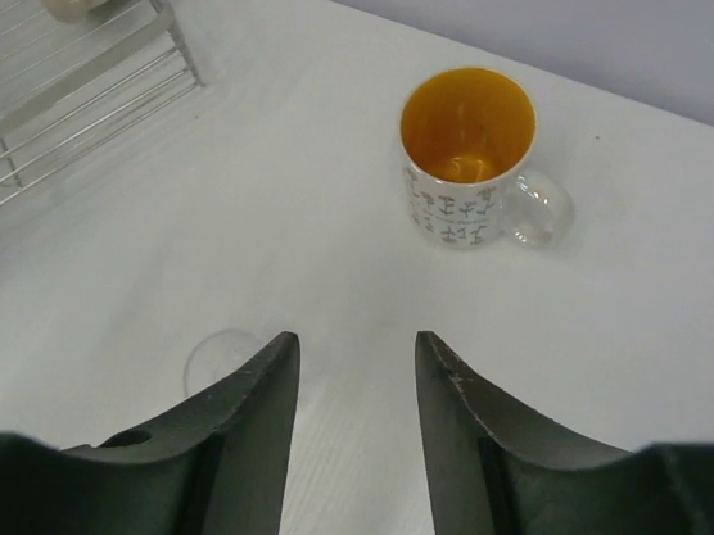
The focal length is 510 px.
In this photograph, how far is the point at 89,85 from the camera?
0.521 meters

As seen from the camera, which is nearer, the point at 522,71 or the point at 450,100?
the point at 450,100

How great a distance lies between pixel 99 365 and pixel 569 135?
1.465 ft

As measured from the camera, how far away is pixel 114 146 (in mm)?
497

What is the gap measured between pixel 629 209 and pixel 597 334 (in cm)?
10.6

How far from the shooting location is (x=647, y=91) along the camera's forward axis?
419mm

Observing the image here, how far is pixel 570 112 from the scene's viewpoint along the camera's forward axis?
0.428 m

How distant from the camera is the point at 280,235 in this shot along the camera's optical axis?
0.440 meters

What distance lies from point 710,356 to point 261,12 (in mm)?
507

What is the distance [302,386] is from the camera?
15.71 inches

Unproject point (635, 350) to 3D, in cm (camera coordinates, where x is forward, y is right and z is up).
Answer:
(36.5, 20.6, -6.2)

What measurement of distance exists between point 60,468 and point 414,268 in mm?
381

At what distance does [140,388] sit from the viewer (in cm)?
42.1

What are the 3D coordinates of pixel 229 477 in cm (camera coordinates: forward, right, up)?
(7.0, -1.8, -2.9)

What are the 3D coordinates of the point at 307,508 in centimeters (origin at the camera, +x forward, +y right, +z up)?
(37.2, -3.7, -18.0)

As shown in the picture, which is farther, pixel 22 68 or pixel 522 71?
pixel 22 68

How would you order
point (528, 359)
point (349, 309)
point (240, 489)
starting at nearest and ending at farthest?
point (240, 489) < point (528, 359) < point (349, 309)

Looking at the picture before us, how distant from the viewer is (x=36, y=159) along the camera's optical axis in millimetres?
506

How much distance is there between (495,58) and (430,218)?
0.192 metres

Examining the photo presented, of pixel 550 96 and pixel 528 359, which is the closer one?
pixel 528 359

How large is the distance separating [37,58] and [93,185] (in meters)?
0.181

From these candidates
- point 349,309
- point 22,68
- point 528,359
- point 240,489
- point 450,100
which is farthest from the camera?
point 22,68

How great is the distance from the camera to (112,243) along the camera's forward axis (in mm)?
465
